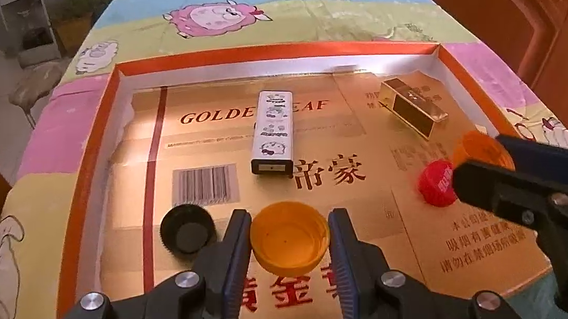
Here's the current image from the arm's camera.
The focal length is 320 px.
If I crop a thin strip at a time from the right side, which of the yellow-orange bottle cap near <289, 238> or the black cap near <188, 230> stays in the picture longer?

the black cap

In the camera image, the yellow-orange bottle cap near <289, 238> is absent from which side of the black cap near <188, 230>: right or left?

left

